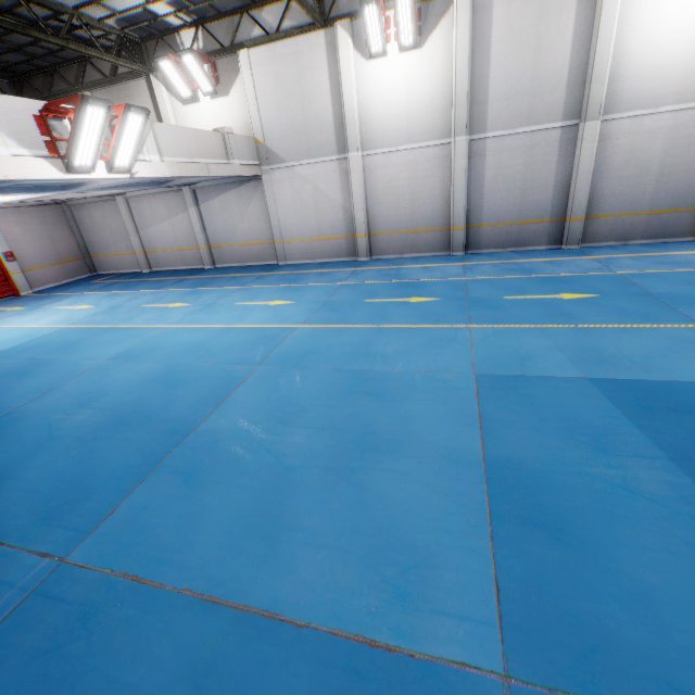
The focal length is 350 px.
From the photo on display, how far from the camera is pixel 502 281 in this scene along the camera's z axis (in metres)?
10.1

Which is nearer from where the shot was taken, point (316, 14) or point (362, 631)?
point (362, 631)

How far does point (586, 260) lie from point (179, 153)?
13.2 m

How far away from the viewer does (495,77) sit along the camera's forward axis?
37.6 feet

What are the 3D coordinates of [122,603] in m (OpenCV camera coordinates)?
(-1.94, 2.20, 2.99)

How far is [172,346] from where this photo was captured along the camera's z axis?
831cm

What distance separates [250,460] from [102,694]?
89.4 inches

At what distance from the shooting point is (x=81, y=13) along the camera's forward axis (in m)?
11.6

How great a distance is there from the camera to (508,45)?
11016mm

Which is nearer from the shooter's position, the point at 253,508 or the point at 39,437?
the point at 253,508

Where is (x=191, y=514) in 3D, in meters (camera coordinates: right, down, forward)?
(-1.69, 1.81, 3.77)

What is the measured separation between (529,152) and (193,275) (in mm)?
14599

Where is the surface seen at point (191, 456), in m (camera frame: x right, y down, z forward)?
(-2.07, 1.45, 4.62)

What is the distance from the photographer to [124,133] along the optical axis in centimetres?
781

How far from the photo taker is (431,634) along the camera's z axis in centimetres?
254

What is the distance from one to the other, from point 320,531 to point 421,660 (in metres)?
1.31

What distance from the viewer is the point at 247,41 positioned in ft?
42.1

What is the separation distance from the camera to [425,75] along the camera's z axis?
11906mm

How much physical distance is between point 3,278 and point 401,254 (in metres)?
18.1

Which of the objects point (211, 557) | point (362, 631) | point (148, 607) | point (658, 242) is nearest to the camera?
point (362, 631)

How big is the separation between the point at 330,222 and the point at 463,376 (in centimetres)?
1125

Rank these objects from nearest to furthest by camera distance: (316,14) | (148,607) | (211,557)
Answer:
(148,607) < (211,557) < (316,14)

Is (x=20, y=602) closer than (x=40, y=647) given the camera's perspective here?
No
